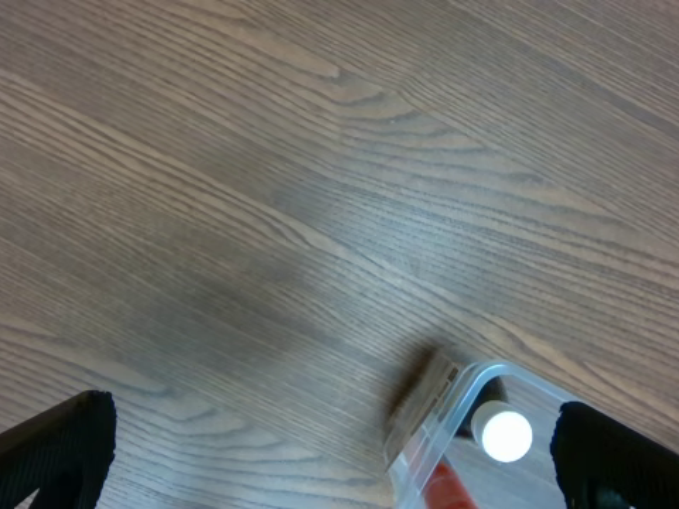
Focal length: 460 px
Prompt: Judging from the image, how far is the point at (95, 419) from the point at (539, 361) (centimeters)?
Response: 37.0

Prompt: I'd like to know the distance between the point at (525, 219) and the point at (249, 403). I need it in centimeters.
Response: 26.8

Prompt: what depth is the point at (539, 361) at
I need it in centimeters.
Response: 38.3

Prompt: Of the point at (525, 219) and the point at (95, 419), which one is farther from the camera?
Response: point at (525, 219)

Prompt: Depth reading at the point at (654, 406) (centimeters)?
Response: 39.5

